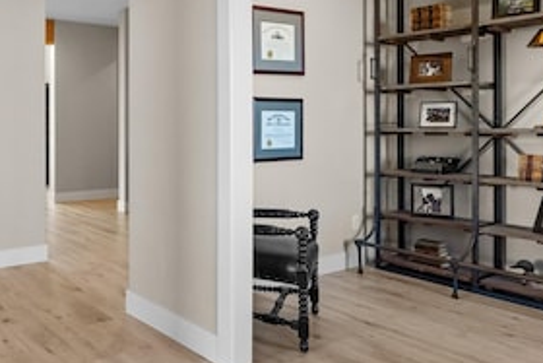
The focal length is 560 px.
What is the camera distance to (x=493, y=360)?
3.15 m

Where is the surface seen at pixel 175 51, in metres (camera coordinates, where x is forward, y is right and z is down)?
(2.93, -0.52, -0.71)

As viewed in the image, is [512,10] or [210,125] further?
[512,10]

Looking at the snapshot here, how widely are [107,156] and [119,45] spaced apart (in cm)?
173

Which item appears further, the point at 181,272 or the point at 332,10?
the point at 332,10

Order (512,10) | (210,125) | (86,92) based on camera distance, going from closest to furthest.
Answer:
(210,125), (512,10), (86,92)

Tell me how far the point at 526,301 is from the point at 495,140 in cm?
111

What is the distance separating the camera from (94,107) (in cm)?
814

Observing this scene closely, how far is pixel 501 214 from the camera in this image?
4465mm

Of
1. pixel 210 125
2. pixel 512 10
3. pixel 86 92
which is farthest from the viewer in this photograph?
pixel 86 92

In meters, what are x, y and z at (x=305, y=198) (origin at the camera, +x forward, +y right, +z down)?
(4.38, 0.21, 0.11)

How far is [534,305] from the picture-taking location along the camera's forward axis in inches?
160

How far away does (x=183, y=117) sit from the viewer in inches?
115

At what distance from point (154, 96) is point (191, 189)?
0.62m

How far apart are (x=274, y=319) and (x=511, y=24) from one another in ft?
8.50

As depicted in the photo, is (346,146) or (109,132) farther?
(109,132)

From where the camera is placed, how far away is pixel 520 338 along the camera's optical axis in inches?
137

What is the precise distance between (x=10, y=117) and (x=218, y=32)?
2.41 metres

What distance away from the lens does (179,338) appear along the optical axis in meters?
3.05

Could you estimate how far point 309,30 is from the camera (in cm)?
429

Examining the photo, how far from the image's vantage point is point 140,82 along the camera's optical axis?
3.22m

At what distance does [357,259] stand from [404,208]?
57 cm

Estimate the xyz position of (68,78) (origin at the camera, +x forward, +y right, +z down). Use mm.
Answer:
(7826, -3026, -1530)
